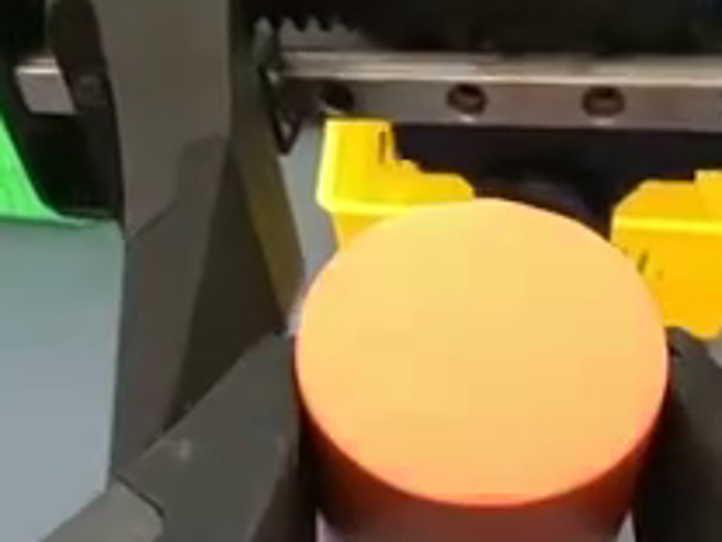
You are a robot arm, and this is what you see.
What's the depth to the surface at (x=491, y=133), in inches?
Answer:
6.8 in
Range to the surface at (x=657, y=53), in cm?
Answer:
16.1 cm
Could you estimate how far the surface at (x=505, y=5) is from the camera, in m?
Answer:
0.164 m
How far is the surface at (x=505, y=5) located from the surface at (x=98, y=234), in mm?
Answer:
286 mm
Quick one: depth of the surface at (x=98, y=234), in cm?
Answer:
42.3 cm
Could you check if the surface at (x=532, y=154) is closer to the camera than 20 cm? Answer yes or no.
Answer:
Yes
